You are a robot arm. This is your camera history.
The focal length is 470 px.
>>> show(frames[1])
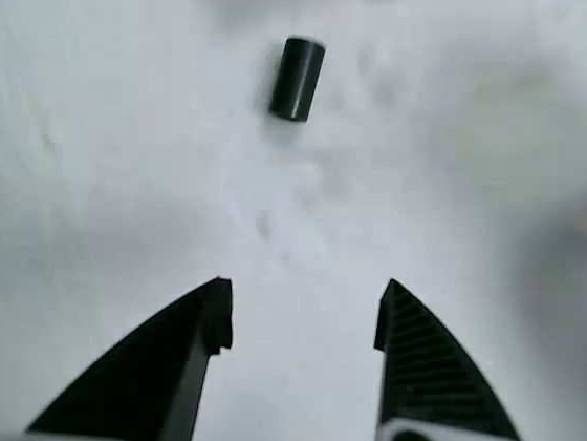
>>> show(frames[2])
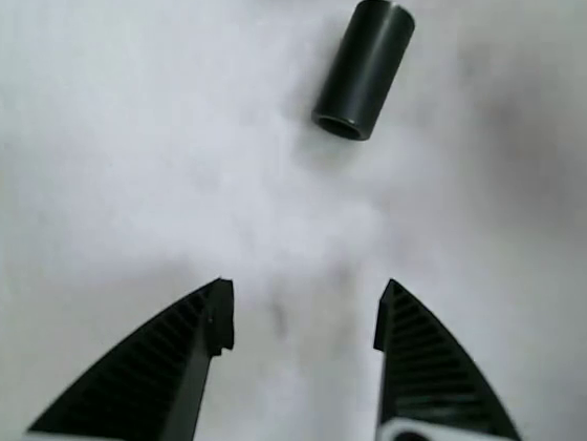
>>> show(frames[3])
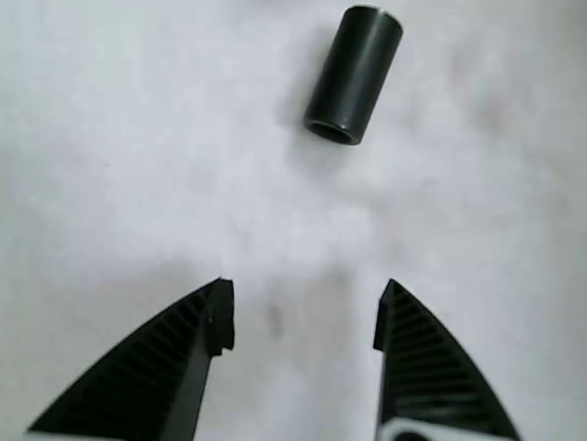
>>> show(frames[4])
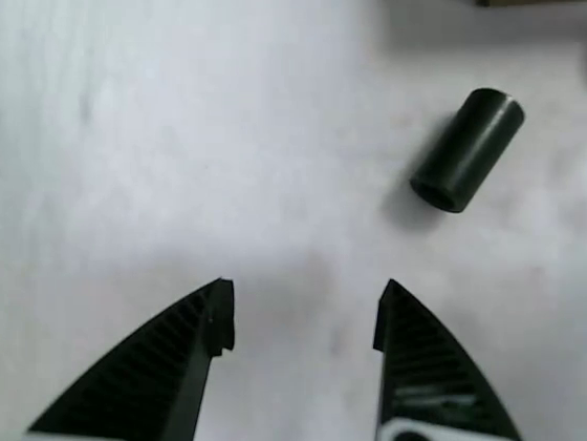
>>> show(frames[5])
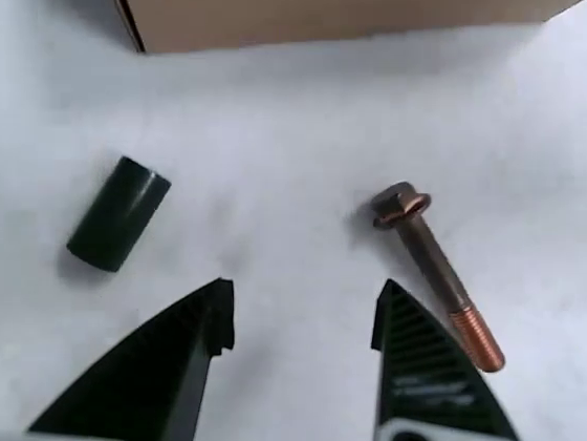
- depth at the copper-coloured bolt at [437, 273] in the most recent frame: 165 mm
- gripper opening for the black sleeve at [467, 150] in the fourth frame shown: 17 mm
